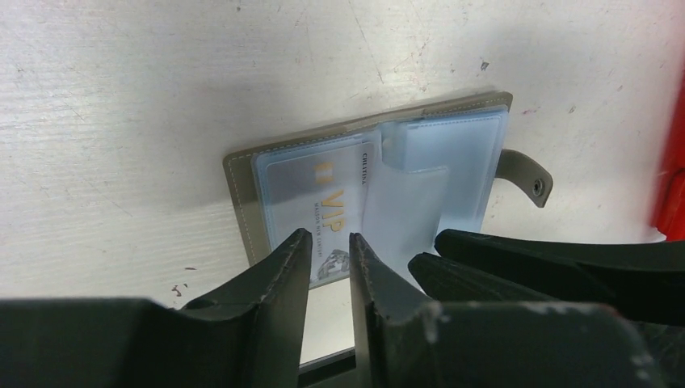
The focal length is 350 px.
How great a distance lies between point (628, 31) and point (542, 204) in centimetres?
12.4

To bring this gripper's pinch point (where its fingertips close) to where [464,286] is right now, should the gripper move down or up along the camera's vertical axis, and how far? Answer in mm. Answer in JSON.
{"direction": "down", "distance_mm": 19}

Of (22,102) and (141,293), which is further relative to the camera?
(141,293)

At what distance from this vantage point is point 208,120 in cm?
14.3

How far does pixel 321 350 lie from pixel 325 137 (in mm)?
184

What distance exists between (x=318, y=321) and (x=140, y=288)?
12.1 cm

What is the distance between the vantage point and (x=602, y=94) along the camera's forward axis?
23.8 centimetres

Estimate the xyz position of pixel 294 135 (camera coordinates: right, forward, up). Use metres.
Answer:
(-0.021, 0.163, 0.029)

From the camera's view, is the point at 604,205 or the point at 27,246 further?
the point at 604,205

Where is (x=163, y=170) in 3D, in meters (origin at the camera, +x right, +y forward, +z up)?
(-0.075, 0.147, 0.012)

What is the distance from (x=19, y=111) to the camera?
0.383 feet

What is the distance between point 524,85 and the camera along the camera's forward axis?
0.668 ft

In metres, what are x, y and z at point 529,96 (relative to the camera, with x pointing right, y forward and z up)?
(0.115, 0.210, 0.062)

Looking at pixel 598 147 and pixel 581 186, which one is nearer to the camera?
pixel 598 147

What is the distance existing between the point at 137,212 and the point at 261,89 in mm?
77

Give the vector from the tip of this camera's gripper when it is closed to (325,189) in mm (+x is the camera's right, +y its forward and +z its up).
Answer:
(-3, 25, 21)

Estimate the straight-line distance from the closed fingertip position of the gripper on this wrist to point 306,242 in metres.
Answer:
0.019

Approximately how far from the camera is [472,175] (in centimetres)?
20.1

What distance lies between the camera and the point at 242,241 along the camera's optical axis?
0.184 m

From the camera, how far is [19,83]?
0.371 ft

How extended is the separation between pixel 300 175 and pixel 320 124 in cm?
2.6

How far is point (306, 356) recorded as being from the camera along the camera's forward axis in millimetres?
269

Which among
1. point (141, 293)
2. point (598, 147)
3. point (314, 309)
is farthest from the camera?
point (598, 147)

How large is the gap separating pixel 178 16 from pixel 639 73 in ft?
0.959

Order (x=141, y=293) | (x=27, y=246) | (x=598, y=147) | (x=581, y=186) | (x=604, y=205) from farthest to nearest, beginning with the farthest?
1. (x=604, y=205)
2. (x=581, y=186)
3. (x=598, y=147)
4. (x=141, y=293)
5. (x=27, y=246)

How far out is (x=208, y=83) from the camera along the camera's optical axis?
136 mm

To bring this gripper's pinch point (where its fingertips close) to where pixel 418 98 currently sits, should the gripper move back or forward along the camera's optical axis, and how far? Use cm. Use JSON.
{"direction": "forward", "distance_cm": 3.0}
